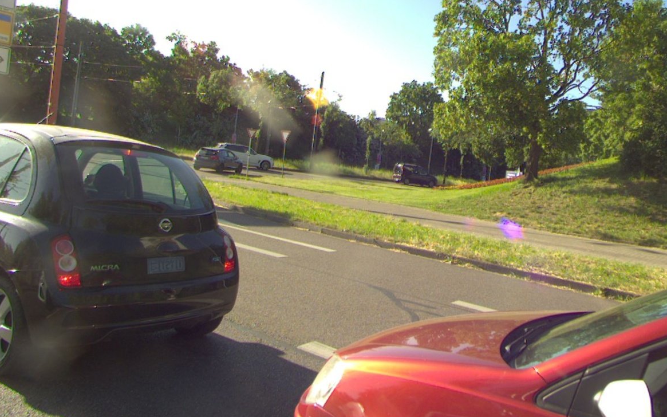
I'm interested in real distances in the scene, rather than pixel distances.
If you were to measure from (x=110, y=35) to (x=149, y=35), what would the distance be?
456 centimetres

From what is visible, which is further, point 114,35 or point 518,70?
point 114,35

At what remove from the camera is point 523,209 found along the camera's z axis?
20384 millimetres

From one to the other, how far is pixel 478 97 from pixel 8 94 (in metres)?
61.8

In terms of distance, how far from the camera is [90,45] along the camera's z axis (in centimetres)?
6527

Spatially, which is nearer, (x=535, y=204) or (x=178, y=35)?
(x=535, y=204)

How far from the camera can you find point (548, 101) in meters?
21.1

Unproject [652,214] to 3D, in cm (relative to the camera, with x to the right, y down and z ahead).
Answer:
(1034, 21, 1738)

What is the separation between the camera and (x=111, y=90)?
65.7 m

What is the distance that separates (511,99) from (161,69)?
6289 centimetres

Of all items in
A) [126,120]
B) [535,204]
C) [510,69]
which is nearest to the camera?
[510,69]

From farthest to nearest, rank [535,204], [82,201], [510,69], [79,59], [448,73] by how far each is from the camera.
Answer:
[79,59], [448,73], [535,204], [510,69], [82,201]

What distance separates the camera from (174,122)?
238 feet

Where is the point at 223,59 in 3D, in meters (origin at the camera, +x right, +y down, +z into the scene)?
(-15.14, -19.94, 79.14)

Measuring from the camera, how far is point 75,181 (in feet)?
12.5

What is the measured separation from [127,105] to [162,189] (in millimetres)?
69301

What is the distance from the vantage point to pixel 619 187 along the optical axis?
1996 centimetres

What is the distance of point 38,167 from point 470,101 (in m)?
17.7

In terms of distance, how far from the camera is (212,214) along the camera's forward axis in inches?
179

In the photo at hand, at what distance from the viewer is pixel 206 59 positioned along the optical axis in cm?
7968

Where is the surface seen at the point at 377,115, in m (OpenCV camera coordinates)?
(4.15, -8.34, 52.29)

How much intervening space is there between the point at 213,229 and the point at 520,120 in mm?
19339

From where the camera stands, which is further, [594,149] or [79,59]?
[79,59]
